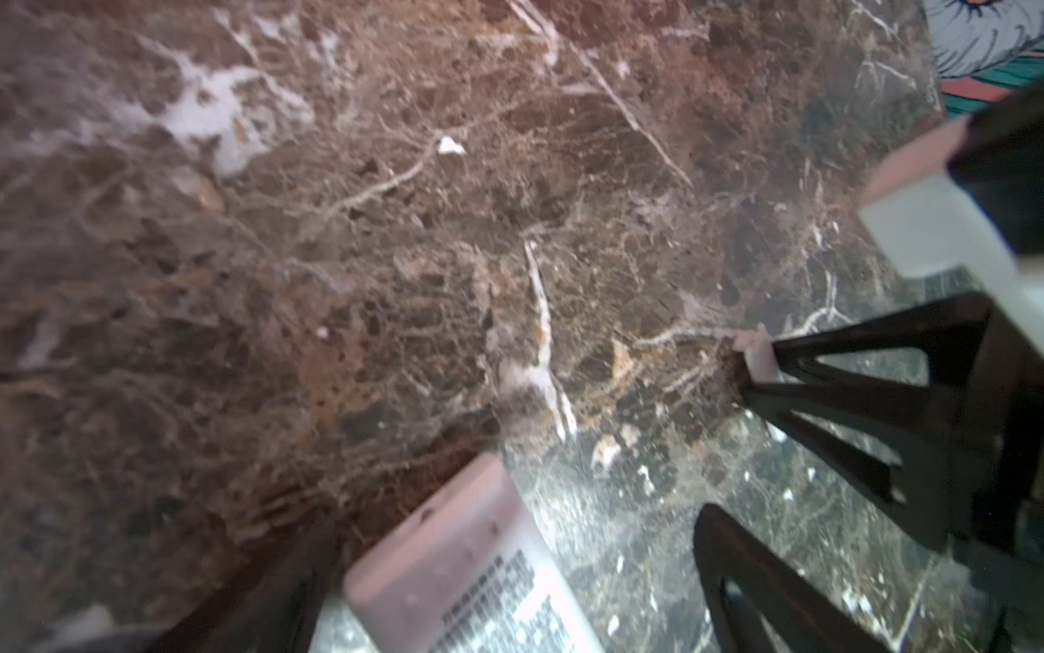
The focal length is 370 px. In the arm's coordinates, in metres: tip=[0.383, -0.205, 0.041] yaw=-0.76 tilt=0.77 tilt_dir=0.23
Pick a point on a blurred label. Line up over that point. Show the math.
Blurred label: at (496, 610)
Spot straight below the gripper: (490, 513)
Error right in the picture: about 0.002 m
Error up in the picture: about -0.024 m
Picture right, in the arm's axes = (cos(yaw), sin(yaw)) = (cos(-0.76), sin(-0.76)) = (0.725, -0.689)
Picture up, in the arm's axes = (-sin(yaw), cos(yaw)) = (0.689, 0.725)
Move = error right * picture right + error up * picture up = 0.002 * (0.725, -0.689) + (-0.024) * (0.689, 0.725) = (-0.015, -0.019) m
New position = tip + move = (0.383, -0.205) + (-0.015, -0.019) = (0.368, -0.224) m
Length of the move = sqrt((-0.015)^2 + (-0.019)^2) = 0.024 m
Lined up before moving (within 0.02 m)? 0.024 >= 0.02, so no
